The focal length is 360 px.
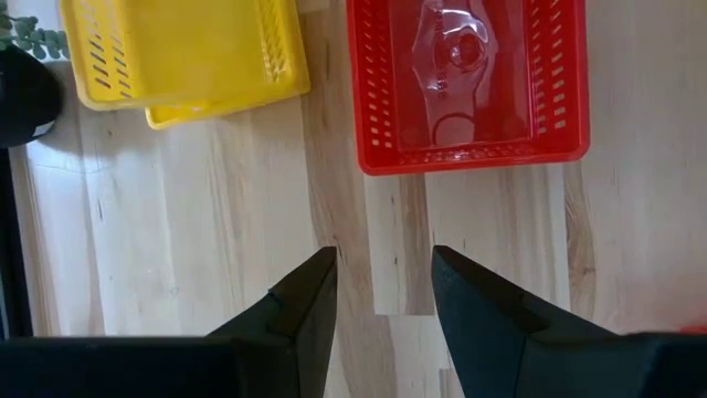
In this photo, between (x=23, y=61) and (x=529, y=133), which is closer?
(x=529, y=133)

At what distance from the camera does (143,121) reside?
0.315 meters

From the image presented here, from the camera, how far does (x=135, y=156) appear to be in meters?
0.320

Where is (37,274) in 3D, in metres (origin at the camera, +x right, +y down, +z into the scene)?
(-0.326, 0.074, 0.361)

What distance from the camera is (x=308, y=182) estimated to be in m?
0.278

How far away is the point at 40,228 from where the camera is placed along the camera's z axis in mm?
356

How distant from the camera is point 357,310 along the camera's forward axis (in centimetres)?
27.4

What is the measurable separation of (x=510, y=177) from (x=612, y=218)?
6.7cm

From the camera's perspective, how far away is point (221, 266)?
0.996 feet

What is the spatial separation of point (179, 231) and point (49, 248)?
160 millimetres

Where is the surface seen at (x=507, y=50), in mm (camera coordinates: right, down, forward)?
(99, -99, 233)

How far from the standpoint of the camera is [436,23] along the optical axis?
0.800 ft

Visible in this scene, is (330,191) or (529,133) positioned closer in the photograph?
(529,133)

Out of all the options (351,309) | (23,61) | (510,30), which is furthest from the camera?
(23,61)

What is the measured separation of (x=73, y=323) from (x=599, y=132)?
482 millimetres

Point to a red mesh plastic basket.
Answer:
[470, 82]

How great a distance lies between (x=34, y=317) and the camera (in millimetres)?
365

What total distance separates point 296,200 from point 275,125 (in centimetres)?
6.2
